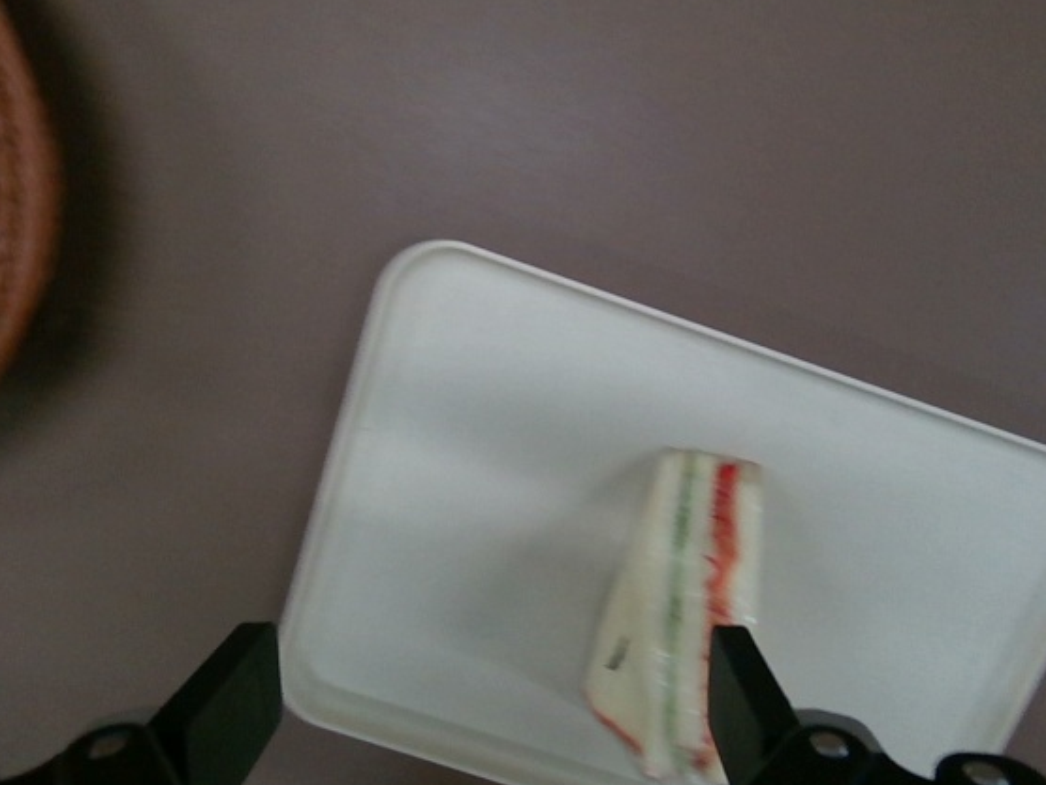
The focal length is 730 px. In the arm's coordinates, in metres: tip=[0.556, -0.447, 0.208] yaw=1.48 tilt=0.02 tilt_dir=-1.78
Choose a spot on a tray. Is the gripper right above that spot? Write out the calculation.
Tray: at (454, 505)
Where the gripper would land: (538, 438)
Offset right in the image ≈ -0.044 m
Offset up in the image ≈ -0.035 m
Image right, in the arm's axes = (cos(yaw), sin(yaw)) = (cos(1.48), sin(1.48)) = (0.091, 0.996)
Image up, in the arm's axes = (-sin(yaw), cos(yaw)) = (-0.996, 0.091)
Move = offset right × image right + offset up × image up = -0.044 × (0.091, 0.996) + (-0.035) × (-0.996, 0.091) = (0.031, -0.047) m
New position = tip + move = (0.556, -0.447) + (0.031, -0.047) = (0.587, -0.494) m
Length of the move = √(0.031² + (-0.047)²) = 0.056 m
Lined up (within 0.02 m)? 0.056 ≥ 0.02, so no
